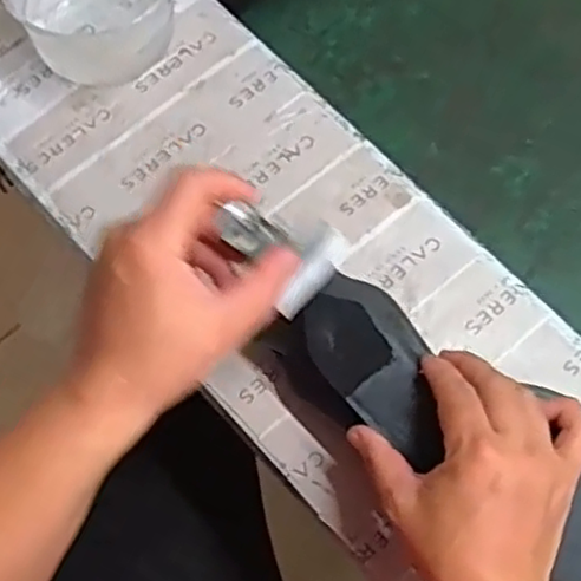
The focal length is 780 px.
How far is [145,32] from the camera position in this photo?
532 millimetres

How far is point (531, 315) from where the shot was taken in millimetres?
501

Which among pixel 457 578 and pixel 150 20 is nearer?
pixel 457 578

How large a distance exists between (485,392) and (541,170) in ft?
0.879

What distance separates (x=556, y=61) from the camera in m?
0.641

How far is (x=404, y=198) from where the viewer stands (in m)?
0.534

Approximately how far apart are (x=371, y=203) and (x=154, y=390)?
0.760ft

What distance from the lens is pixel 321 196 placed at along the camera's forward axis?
0.531 meters

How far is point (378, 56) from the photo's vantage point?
2.147 feet

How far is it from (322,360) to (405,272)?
0.355 ft

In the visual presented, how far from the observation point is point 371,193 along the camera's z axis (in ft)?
1.749

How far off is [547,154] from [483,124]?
53 millimetres

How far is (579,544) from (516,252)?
0.234m

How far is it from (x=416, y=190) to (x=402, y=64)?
0.527ft

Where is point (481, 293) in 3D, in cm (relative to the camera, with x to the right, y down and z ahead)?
(12.1, 0.4, 50.6)

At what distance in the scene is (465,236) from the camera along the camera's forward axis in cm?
52.6

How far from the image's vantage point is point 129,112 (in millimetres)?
556

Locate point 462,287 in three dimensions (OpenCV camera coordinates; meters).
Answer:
(0.109, 0.000, 0.506)

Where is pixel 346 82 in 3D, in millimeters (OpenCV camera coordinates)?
(43, -163, 643)
